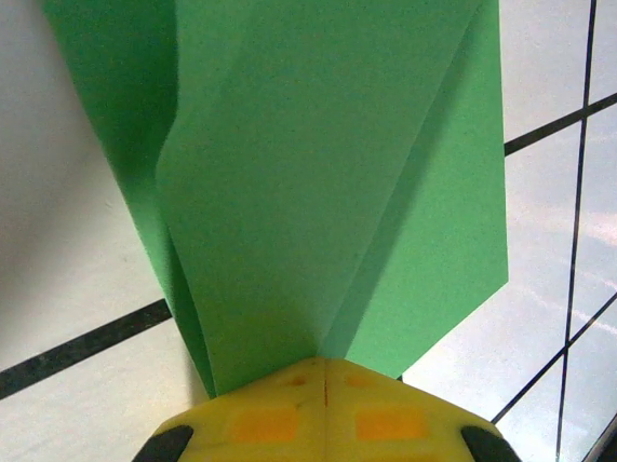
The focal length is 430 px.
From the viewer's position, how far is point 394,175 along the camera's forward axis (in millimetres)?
95

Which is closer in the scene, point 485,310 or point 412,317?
point 412,317

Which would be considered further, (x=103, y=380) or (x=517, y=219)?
(x=517, y=219)

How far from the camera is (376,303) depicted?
3.96 inches

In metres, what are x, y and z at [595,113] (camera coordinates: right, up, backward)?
(0.102, 0.042, -0.149)

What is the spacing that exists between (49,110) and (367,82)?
0.182 ft

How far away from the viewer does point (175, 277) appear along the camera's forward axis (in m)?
0.07

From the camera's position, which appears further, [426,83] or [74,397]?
[426,83]

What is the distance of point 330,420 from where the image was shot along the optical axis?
0.217ft

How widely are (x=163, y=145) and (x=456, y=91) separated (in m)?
0.07

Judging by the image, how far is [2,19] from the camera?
5.0cm

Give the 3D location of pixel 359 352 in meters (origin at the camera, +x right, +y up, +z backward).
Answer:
(0.012, -0.029, -0.101)

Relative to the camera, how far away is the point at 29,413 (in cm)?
6.2

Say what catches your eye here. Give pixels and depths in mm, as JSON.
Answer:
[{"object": "sheet", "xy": [326, 158], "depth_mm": 82}]

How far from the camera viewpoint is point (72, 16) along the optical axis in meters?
0.05

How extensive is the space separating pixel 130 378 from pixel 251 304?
0.076 feet

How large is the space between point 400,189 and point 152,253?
5.6 centimetres

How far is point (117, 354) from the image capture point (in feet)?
0.22
